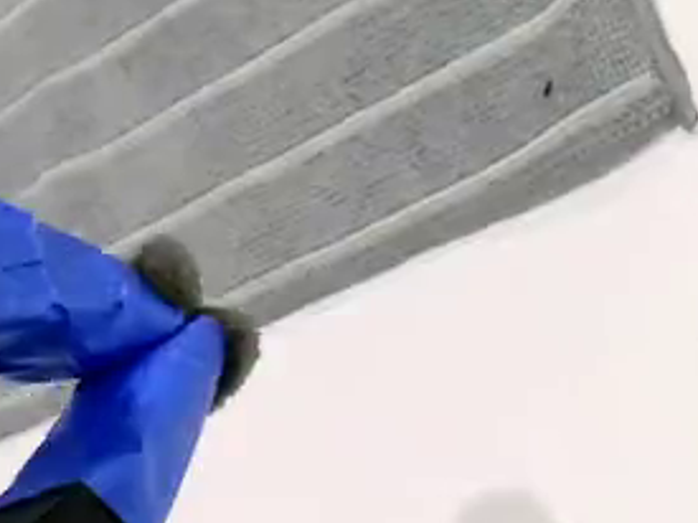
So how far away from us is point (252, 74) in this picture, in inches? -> Around 11.1 in.
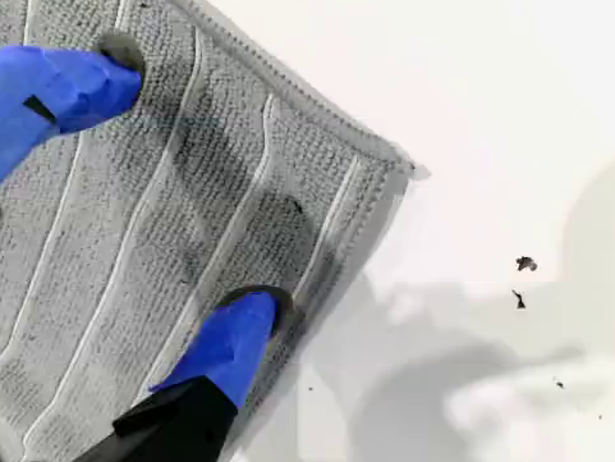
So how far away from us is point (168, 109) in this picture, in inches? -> Around 5.5 in.
